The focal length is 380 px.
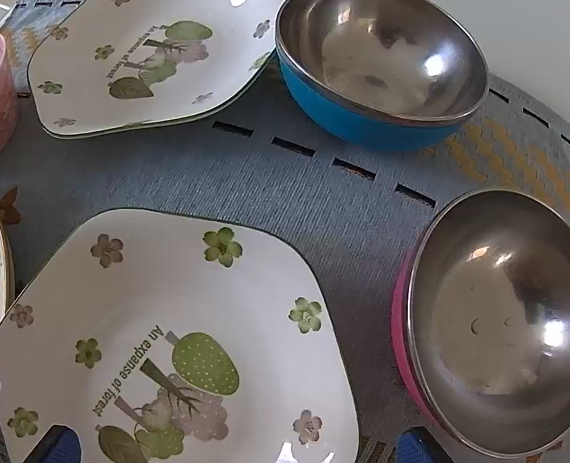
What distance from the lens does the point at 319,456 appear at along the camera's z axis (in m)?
0.157

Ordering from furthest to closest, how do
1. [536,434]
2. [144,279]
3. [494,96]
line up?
[494,96]
[144,279]
[536,434]

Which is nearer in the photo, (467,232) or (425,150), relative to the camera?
(467,232)

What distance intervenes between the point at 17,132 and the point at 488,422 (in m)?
0.383

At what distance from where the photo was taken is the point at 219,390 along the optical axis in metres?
0.187

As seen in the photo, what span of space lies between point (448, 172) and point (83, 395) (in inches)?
10.80

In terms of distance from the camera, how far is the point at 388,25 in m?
0.224

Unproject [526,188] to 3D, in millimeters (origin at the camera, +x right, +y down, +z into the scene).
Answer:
(185, -44, 247)

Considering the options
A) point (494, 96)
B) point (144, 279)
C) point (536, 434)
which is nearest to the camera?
point (536, 434)

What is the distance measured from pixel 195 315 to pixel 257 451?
0.082m

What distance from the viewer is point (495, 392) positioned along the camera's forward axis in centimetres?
16.8

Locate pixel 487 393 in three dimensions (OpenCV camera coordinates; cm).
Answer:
(11.2, 7.8, 16.8)

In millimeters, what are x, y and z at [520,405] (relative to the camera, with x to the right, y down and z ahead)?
(127, 80, 154)

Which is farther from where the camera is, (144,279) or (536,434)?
(144,279)

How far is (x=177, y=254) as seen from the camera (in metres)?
0.192

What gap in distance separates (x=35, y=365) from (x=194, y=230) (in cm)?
11.9

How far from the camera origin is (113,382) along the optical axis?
0.183 m

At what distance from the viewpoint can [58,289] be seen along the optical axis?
17.8 centimetres

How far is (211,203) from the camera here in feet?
0.766

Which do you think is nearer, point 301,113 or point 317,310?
point 317,310

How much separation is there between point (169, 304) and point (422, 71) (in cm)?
21.8

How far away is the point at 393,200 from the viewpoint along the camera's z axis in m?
0.237

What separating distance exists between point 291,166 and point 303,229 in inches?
1.76
